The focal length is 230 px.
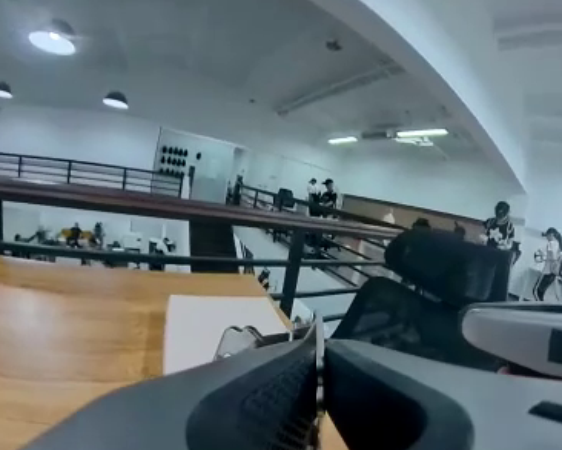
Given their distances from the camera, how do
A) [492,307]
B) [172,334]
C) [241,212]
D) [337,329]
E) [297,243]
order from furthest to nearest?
1. [297,243]
2. [241,212]
3. [337,329]
4. [172,334]
5. [492,307]

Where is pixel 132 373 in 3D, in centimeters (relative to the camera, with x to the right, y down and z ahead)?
(-27.1, 25.8, 34.5)

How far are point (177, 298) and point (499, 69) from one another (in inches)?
147.22

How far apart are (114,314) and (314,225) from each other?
2.855 ft

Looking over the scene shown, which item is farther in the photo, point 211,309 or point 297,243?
point 297,243

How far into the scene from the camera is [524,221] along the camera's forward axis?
3.10 metres

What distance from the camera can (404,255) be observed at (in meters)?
0.57

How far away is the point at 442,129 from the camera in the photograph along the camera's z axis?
3.75m

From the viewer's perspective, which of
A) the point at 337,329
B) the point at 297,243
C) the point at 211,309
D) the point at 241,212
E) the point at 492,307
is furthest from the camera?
the point at 297,243

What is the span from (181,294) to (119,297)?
0.573ft

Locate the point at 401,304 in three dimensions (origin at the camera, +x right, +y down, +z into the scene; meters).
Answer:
(0.348, 0.238, 0.600)

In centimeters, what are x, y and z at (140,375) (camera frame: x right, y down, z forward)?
(-25.6, 26.0, 34.6)

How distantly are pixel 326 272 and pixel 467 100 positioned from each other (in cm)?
265.4

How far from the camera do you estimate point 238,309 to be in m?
0.53

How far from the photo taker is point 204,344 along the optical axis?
0.40 metres

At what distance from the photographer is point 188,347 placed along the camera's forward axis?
1.251 feet

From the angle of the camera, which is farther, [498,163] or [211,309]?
[498,163]

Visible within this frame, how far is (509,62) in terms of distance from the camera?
5.951ft

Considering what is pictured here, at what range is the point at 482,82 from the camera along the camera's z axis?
1590mm

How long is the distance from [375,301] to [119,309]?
2.338ft

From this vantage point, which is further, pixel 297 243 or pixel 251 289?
pixel 297 243

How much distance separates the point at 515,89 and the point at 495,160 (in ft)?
4.12

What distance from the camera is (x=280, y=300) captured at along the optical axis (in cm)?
116.3
